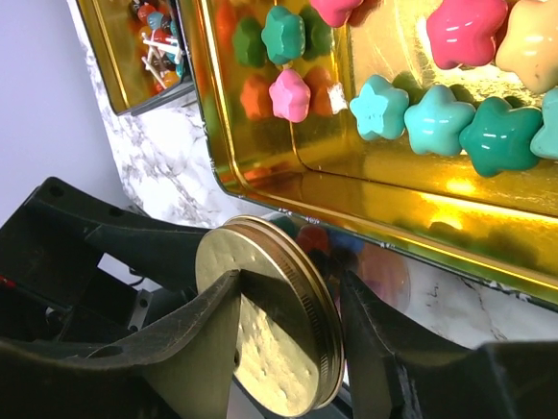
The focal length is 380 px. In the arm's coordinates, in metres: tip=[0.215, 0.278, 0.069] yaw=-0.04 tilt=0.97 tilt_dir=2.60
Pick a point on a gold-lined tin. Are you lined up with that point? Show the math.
Gold-lined tin: at (268, 163)
Where the gripper would land, going straight down: (290, 280)
Error right in the image ≈ -0.059 m
Error up in the image ≈ 0.029 m
Image right, in the arm's axes = (cos(yaw), sin(yaw)) = (cos(-0.04), sin(-0.04)) = (0.999, -0.040)
Image up, in the arm's axes = (-sin(yaw), cos(yaw)) = (0.040, 0.999)
Move = error right × image right + error up × image up = -0.059 × (0.999, -0.040) + 0.029 × (0.040, 0.999) = (-0.058, 0.031) m
Goal = tip + move = (0.215, 0.278) + (-0.058, 0.031) = (0.157, 0.309) m
Length of the move = √((-0.058)² + 0.031²) = 0.066 m
Lined up (within 0.02 m)? 0.066 ≥ 0.02, so no
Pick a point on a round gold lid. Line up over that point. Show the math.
Round gold lid: at (289, 336)
Where the gripper would land, going straight down: (290, 280)
Error right in the image ≈ 0.014 m
Error up in the image ≈ -0.012 m
Image right, in the arm's axes = (cos(yaw), sin(yaw)) = (cos(-0.04), sin(-0.04)) = (0.999, -0.040)
Image up, in the arm's axes = (-sin(yaw), cos(yaw)) = (0.040, 0.999)
Move = error right × image right + error up × image up = 0.014 × (0.999, -0.040) + (-0.012) × (0.040, 0.999) = (0.014, -0.013) m
Goal = tip + move = (0.215, 0.278) + (0.014, -0.013) = (0.229, 0.265) m
Length of the move = √(0.014² + (-0.013)²) = 0.019 m
Lined up to begin with (within 0.02 m)? 0.019 < 0.02, so yes
